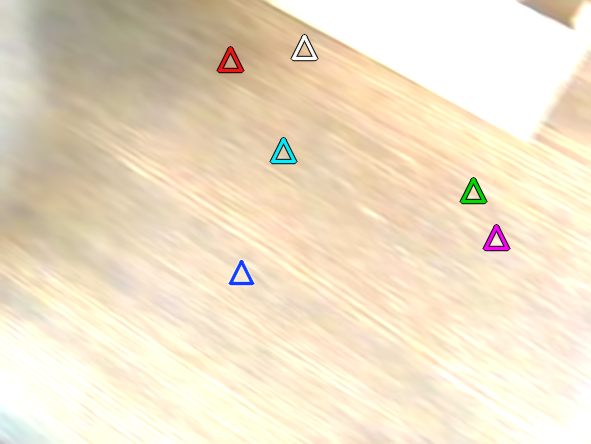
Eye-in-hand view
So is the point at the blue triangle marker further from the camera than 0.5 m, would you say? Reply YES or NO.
NO
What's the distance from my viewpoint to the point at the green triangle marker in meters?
0.335 m
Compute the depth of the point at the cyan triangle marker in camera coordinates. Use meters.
0.349 m
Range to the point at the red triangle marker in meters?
0.361 m
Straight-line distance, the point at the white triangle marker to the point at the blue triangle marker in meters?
0.109 m
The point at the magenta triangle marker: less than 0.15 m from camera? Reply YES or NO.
NO
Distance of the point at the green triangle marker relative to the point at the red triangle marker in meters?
0.127 m
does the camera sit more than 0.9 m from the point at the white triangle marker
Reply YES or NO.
NO
